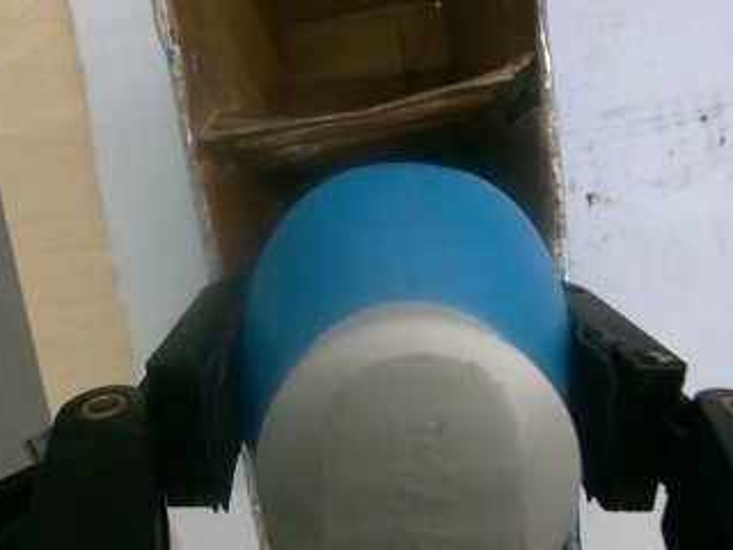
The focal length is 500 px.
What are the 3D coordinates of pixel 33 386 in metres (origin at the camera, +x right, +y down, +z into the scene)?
(-0.748, 0.249, 1.071)

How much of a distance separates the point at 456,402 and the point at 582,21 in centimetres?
30.6

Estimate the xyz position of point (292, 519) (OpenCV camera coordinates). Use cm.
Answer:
(-1.0, 3.1, 6.2)

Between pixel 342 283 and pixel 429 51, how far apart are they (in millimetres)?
256

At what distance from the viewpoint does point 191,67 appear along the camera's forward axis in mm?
149

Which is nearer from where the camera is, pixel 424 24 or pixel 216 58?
pixel 216 58

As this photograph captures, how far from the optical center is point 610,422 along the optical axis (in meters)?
0.08

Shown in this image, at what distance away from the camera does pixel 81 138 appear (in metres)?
0.33

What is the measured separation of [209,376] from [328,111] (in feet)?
0.83

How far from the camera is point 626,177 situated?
301 millimetres

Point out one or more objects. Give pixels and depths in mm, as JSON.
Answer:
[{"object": "bottle", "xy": [404, 276], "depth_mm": 76}, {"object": "white cap", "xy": [420, 441], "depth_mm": 59}]

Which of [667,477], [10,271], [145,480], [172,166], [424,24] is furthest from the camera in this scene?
[10,271]

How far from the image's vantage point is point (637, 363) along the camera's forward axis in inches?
3.00

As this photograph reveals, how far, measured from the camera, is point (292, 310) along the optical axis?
0.262 feet

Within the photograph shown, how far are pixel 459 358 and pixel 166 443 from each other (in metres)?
0.04

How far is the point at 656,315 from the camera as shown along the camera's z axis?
30.9cm

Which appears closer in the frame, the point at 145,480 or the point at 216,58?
the point at 145,480

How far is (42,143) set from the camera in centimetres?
33.4
